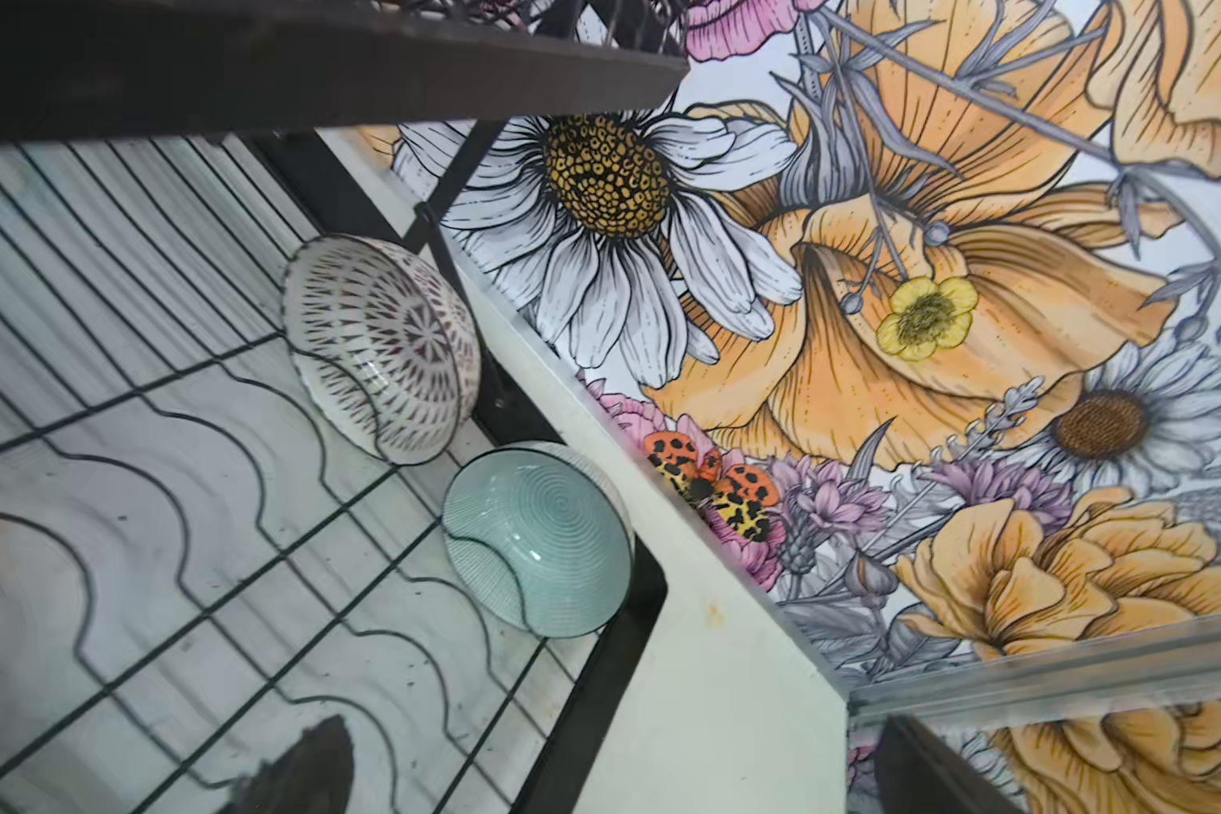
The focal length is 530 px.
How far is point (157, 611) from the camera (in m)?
0.213
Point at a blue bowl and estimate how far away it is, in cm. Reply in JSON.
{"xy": [538, 544], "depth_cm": 31.9}
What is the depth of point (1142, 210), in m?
0.315
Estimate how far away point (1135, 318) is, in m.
0.342
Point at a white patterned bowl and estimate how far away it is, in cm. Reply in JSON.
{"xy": [379, 322], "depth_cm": 31.0}
